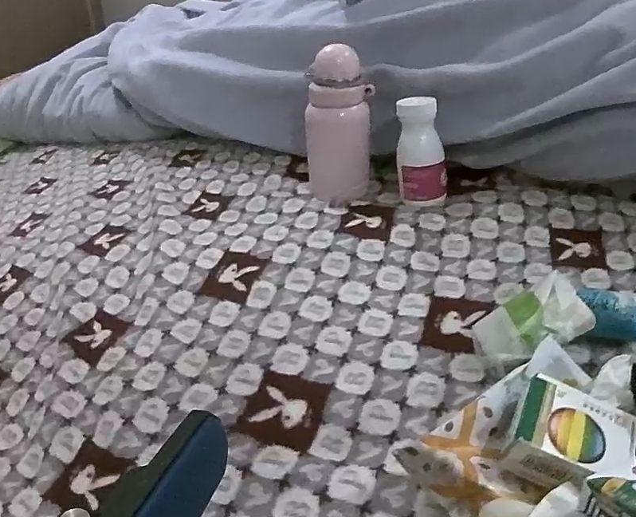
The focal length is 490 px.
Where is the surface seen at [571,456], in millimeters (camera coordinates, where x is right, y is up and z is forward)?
(112, -91, 189)

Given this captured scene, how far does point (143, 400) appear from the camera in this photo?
32.6 centimetres

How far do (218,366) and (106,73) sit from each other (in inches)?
29.69

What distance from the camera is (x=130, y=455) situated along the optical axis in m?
0.284

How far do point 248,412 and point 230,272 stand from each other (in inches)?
6.31

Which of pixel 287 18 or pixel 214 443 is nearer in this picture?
pixel 214 443

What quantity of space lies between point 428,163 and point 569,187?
0.496 feet

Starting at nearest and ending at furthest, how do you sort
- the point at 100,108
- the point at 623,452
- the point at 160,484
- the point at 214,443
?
the point at 160,484, the point at 214,443, the point at 623,452, the point at 100,108

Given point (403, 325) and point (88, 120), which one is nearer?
point (403, 325)

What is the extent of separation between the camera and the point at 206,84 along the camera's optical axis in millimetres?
631

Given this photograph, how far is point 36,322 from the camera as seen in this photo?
0.421 meters

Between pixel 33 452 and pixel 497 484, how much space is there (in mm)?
308

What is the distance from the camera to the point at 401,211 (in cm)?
47.4

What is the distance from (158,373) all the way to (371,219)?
0.247 m

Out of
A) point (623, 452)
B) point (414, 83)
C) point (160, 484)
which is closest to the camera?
point (160, 484)

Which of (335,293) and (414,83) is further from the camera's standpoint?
(414,83)

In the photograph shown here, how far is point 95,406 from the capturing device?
323 mm

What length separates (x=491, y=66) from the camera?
1.384 feet

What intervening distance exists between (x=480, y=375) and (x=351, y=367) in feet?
0.290

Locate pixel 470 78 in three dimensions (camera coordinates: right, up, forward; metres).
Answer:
(0.140, 0.176, 0.435)

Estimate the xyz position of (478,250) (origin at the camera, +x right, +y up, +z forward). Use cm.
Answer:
(14.1, 0.8, 41.8)

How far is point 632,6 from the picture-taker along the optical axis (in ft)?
1.158

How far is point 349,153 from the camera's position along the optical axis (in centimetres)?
49.8
